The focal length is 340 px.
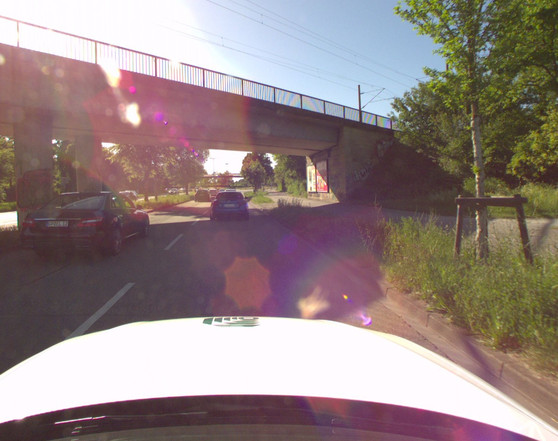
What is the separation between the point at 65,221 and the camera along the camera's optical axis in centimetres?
567

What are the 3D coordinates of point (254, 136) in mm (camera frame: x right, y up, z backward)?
(-1576, 5040, -20501)

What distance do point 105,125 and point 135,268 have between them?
10.7m

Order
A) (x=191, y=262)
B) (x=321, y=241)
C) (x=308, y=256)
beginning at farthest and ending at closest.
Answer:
(x=321, y=241) > (x=308, y=256) > (x=191, y=262)

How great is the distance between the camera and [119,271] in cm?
607

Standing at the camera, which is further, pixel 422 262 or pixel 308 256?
pixel 308 256

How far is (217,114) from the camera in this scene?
17.0 m

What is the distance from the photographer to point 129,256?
746 cm

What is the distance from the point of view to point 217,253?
26.3 ft

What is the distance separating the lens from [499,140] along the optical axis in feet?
57.6

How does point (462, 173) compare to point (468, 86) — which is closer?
point (468, 86)

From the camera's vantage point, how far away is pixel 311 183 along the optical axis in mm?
35190

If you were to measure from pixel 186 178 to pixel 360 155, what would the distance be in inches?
1327

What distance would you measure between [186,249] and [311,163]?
2782 centimetres

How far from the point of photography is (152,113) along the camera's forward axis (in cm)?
1422

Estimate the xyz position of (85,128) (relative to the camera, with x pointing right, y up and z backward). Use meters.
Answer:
(-9.26, 4.28, -14.83)

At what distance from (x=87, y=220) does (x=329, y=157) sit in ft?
79.9

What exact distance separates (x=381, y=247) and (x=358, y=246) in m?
0.74

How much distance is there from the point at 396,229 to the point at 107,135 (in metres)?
15.6

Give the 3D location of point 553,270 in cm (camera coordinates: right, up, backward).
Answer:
(284, -49, -420)

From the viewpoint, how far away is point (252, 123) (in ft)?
62.5

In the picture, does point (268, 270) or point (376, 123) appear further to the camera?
point (376, 123)

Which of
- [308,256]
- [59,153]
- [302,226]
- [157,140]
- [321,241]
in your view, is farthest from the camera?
[59,153]
